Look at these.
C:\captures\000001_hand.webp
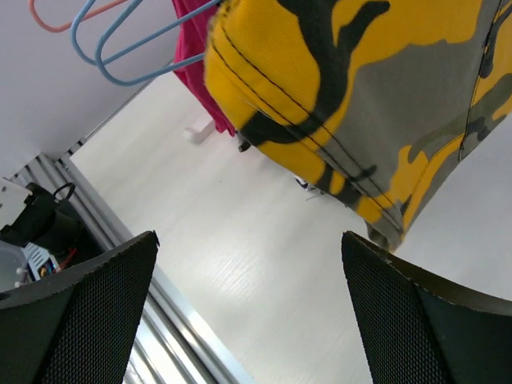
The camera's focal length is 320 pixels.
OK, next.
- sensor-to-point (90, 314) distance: 3.5 inches
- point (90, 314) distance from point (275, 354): 12.6 inches
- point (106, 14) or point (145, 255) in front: point (145, 255)
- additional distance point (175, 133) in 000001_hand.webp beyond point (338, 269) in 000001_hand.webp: 9.2 inches
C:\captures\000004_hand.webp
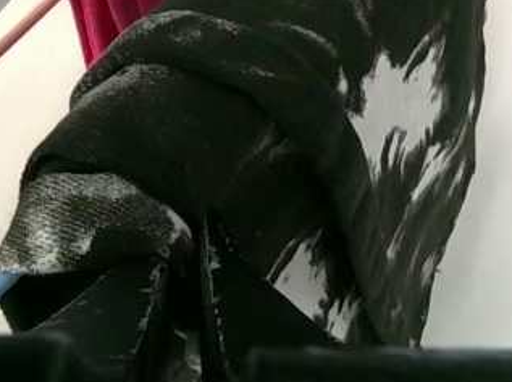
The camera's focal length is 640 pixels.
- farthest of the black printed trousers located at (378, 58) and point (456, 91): point (456, 91)
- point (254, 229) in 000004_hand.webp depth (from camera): 5.4 inches
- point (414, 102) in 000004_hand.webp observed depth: 7.1 inches
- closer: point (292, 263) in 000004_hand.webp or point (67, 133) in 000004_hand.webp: point (67, 133) in 000004_hand.webp
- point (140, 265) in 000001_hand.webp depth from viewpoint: 5.0 inches
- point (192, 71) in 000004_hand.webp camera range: 5.0 inches
